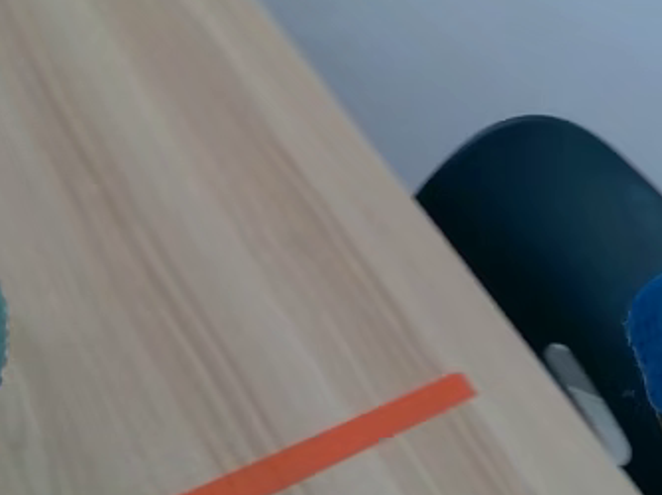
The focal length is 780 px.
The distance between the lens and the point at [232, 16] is 68 centimetres.
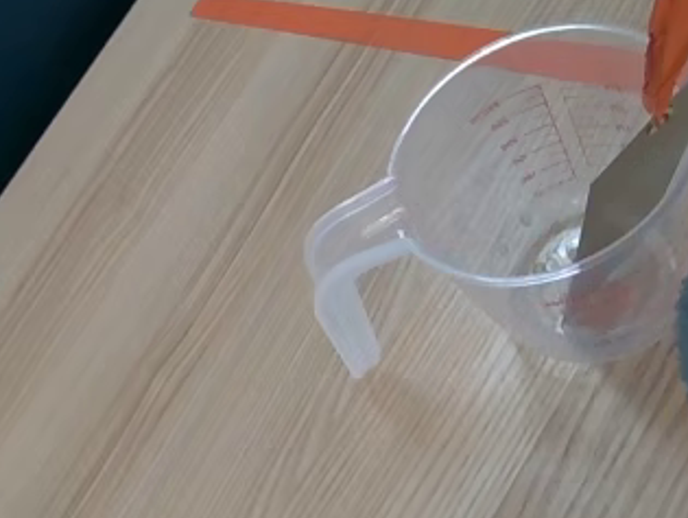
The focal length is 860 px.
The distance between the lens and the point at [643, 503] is 29 centimetres.
